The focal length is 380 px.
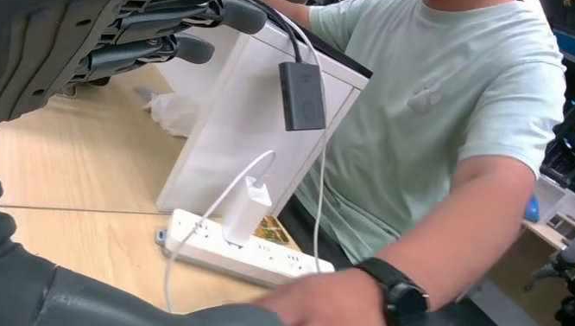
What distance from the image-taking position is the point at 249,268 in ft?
1.505

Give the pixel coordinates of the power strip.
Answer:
(243, 254)

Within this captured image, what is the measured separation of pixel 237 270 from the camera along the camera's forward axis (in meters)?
0.455

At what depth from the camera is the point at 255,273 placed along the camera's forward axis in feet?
1.528

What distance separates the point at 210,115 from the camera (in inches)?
16.79

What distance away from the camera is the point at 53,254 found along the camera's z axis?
31.9 centimetres

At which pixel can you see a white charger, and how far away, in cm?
(249, 204), 45.0 cm
